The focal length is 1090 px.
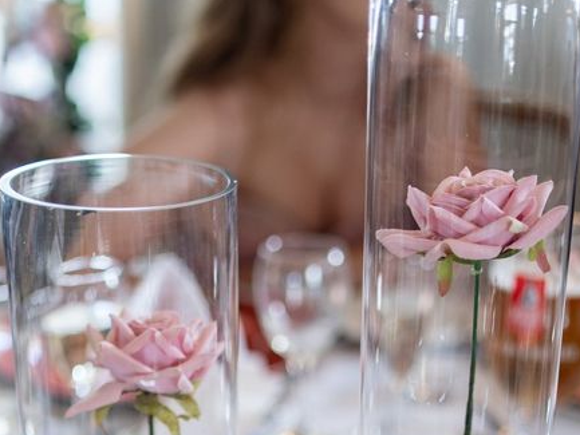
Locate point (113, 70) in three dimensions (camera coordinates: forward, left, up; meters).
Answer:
(3.57, 0.58, 0.49)

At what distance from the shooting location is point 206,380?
0.54m

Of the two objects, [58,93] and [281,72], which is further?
[58,93]

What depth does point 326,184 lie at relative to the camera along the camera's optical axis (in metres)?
2.01

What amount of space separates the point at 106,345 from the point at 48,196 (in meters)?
0.09

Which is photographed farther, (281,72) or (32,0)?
(32,0)

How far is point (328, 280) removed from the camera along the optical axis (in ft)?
3.38

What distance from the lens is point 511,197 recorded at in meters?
0.50

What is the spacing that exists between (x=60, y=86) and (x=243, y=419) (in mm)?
2230

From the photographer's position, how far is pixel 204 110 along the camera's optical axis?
187cm

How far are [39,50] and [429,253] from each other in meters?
2.66

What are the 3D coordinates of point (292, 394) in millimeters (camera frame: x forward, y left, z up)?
(1036, -3, -168)

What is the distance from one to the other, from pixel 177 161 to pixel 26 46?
257 centimetres

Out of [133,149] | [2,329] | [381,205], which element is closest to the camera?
[381,205]

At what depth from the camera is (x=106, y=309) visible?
22.6 inches

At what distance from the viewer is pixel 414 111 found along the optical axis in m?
0.53

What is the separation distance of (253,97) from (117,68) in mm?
1685

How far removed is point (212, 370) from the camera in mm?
545

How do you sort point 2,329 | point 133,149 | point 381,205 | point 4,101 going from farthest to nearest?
1. point 4,101
2. point 133,149
3. point 2,329
4. point 381,205

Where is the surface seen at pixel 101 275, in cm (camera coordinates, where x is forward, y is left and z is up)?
(56, 10, -3)

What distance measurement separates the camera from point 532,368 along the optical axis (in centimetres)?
55

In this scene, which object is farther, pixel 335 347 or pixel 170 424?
pixel 335 347

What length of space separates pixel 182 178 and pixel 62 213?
0.10 metres
